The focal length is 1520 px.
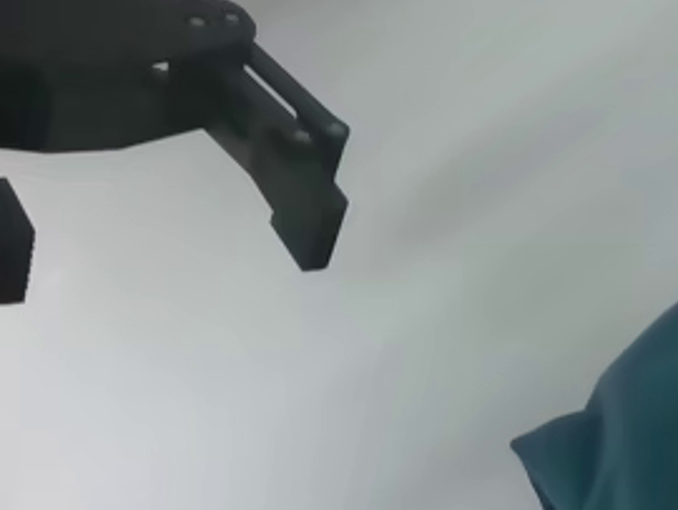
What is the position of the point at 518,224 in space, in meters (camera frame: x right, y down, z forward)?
(0.064, -0.011, 0.540)

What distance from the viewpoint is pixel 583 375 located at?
46.3 cm

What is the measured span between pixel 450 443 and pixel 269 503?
68mm

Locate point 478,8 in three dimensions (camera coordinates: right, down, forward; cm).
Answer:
(6.2, -10.9, 67.5)

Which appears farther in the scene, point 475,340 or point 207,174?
point 207,174

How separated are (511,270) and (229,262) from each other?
14.9cm

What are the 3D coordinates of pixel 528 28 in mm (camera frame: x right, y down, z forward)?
(80, -95, 638)

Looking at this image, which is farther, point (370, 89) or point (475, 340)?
point (370, 89)

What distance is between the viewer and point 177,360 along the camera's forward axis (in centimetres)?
59.5

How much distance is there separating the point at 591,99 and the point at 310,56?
19.0cm

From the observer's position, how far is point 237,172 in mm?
682

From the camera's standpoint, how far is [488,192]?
0.564 m

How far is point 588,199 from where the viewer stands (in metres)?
0.528

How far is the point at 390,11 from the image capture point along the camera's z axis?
0.717 m

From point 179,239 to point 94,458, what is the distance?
0.124 m

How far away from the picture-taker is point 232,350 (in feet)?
1.901

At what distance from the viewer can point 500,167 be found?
0.573 meters

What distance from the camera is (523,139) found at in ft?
1.900

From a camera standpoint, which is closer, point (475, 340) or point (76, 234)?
point (475, 340)

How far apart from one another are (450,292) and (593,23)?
0.149 meters

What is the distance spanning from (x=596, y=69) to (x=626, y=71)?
1.6 centimetres
